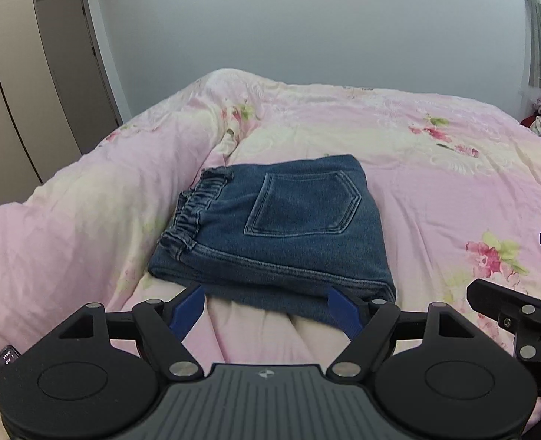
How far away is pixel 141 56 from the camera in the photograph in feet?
6.839

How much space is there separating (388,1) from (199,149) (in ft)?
5.229

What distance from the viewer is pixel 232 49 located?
1.761 m

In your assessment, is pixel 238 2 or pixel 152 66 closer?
pixel 238 2

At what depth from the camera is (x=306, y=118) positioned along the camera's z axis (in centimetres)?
71.4

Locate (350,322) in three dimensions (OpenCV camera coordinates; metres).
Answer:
(0.034, 0.043, 0.107)

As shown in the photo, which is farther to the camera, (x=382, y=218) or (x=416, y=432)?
(x=382, y=218)

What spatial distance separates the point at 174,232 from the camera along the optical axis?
1.136 ft

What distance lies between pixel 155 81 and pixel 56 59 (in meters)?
1.056

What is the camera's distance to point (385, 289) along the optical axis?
278mm

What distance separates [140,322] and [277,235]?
0.258 meters

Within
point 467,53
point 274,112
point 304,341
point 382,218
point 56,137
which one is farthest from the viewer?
point 56,137

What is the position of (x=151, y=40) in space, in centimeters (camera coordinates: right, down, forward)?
(-105.9, -160.7, 193.3)

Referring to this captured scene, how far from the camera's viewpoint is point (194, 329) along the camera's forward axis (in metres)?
0.297

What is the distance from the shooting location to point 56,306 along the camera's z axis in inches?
9.35

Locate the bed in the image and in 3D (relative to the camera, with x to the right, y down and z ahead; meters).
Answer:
[432,182], at (0.300, -0.069, 0.449)

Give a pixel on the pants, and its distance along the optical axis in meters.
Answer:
(283, 231), 0.339 meters

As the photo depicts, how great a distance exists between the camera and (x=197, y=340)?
0.286m

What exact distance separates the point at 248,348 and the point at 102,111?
2.877 m

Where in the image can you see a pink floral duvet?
[432, 153]
